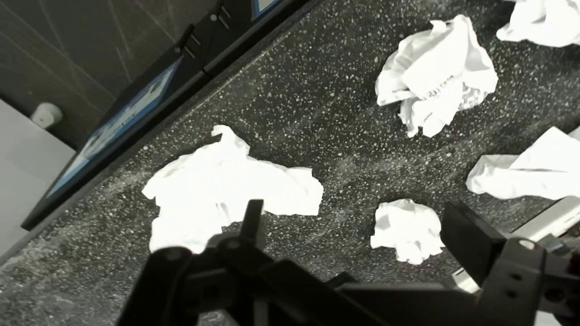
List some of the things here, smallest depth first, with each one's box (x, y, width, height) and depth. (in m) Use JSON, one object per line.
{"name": "crumpled white paper", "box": [496, 0, 84, 47], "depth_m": 0.246}
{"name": "crumpled white paper", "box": [375, 15, 123, 122], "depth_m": 0.257}
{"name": "crumpled white paper", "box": [466, 127, 114, 73], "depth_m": 0.296}
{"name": "crumpled white paper", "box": [142, 125, 181, 128], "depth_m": 0.320}
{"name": "crumpled white paper", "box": [370, 199, 75, 66], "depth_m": 0.354}
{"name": "white cylindrical knob", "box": [30, 102, 33, 27], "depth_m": 1.135}

